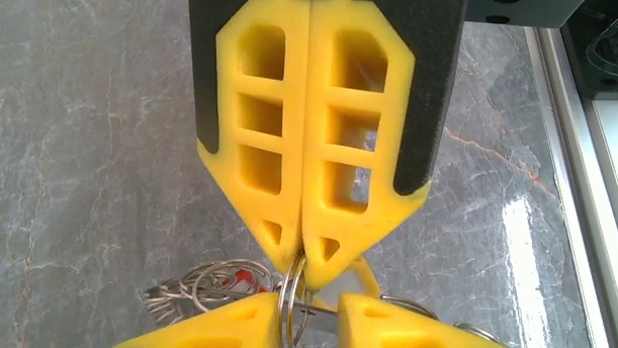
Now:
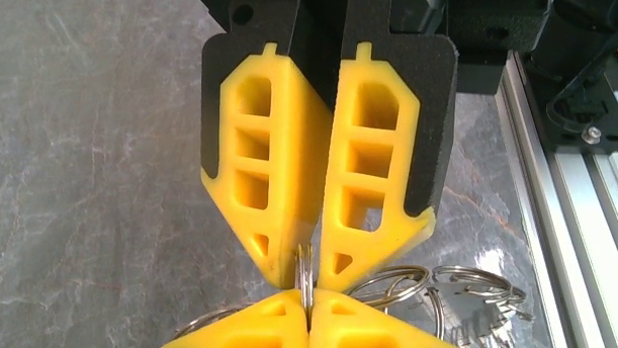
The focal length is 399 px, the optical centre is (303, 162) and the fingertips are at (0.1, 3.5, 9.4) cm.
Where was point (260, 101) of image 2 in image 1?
[271, 57]
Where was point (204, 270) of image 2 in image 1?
[226, 232]
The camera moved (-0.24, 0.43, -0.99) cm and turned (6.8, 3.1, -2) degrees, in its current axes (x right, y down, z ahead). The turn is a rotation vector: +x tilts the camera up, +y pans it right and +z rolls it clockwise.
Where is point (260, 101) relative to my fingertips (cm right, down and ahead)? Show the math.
In image 1: (271, 57)
Lens distortion: small
Without the rotation = (271, 57) rotated by (-6.8, -3.1, 2) degrees = (253, 104)
Shift in x = 253 - 260 = -7 px, too small to triangulate
Depth by eye ≈ 11.1 cm
Right of the camera = (x - centre x) × depth / focal length = (260 - 303) × 11.1 / 399 = -1.2 cm
Down from the camera = (y - centre y) × depth / focal length = (101 - 162) × 11.1 / 399 = -1.7 cm
Offset = (right, down, depth) - fingertips = (-1.2, -1.7, 11.1) - (0.1, 3.5, 9.4) = (-1.3, -5.2, 1.7) cm
Between the fingers? no
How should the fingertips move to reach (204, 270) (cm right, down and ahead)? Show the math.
In image 1: (226, 232)
Lens distortion: small
Without the rotation = (226, 232) rotated by (-6.8, -3.1, 2) degrees = (197, 280)
Shift in y = 280 - 270 = 10 px
Pixels from centre = 280 - 162 = 118 px
Depth = (focal length × move down - pixels from centre × move ahead) / shift = (399 × 0.43 - 118 × (-0.99)) / 10 = (171.57 - (-116.82)) / 10 = 288.39 / 10 = 28.8 cm
Right of the camera = (x - centre x) × depth / focal length = (204 - 303) × 28.8 / 399 = -7.1 cm
Down from the camera = (y - centre y) × depth / focal length = (270 - 162) × 28.8 / 399 = 7.8 cm
Offset = (right, down, depth) - fingertips = (-7.1, 7.8, 28.8) - (0.1, 3.5, 9.4) = (-7.2, 4.3, 19.4) cm
Between the fingers? no
